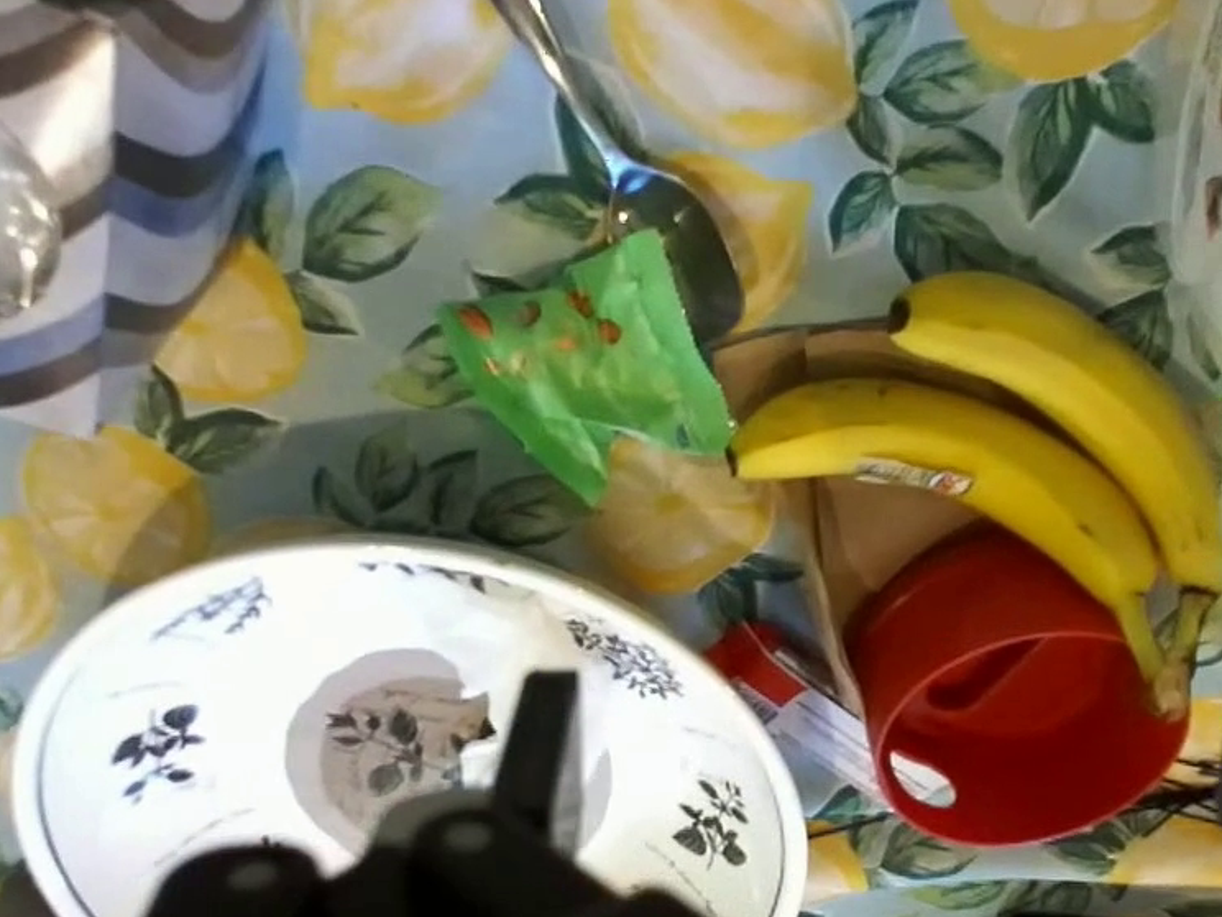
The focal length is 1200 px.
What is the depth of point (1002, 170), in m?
0.406
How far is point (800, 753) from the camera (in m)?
0.544
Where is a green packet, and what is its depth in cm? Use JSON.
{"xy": [574, 352], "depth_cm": 41.6}
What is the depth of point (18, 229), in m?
0.291
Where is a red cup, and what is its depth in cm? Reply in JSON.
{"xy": [1004, 714], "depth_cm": 53.2}
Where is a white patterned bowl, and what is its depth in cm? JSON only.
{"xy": [245, 714], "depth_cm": 54.1}
